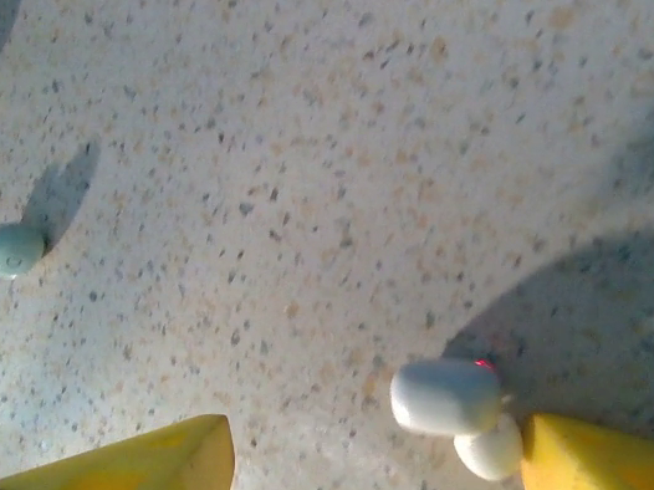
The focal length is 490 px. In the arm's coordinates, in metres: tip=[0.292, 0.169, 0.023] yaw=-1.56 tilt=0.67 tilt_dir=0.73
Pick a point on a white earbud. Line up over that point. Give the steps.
White earbud: at (448, 397)
Where the gripper would land: (406, 418)
Gap right in the picture ~ 0.015 m
Gap up in the picture ~ 0.009 m
Picture right, in the arm's axes = (cos(yaw), sin(yaw)) = (cos(-1.56), sin(-1.56)) = (0.011, -1.000)
Picture up, in the arm's axes = (-sin(yaw), cos(yaw)) = (1.000, 0.011)
Move = gap right * picture right + gap up * picture up = 0.015 * (0.011, -1.000) + 0.009 * (1.000, 0.011) = (0.009, -0.015) m
Goal = tip + move = (0.292, 0.169) + (0.009, -0.015) = (0.301, 0.154) m
Distance to move = sqrt(0.009**2 + (-0.015)**2) = 0.017 m
Lined up already (within 0.02 m)? 0.017 < 0.02, so yes
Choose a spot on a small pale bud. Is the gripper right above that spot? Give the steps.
Small pale bud: at (13, 249)
Where the gripper would land: (406, 418)
Gap right in the picture ~ -0.138 m
Gap up in the picture ~ 0.039 m
Picture right, in the arm's axes = (cos(yaw), sin(yaw)) = (cos(-1.56), sin(-1.56)) = (0.011, -1.000)
Picture up, in the arm's axes = (-sin(yaw), cos(yaw)) = (1.000, 0.011)
Move = gap right * picture right + gap up * picture up = -0.138 * (0.011, -1.000) + 0.039 * (1.000, 0.011) = (0.037, 0.138) m
Goal = tip + move = (0.292, 0.169) + (0.037, 0.138) = (0.329, 0.307) m
Distance to move = sqrt(0.037**2 + 0.138**2) = 0.143 m
Lined up (within 0.02 m)? 0.143 >= 0.02, so no
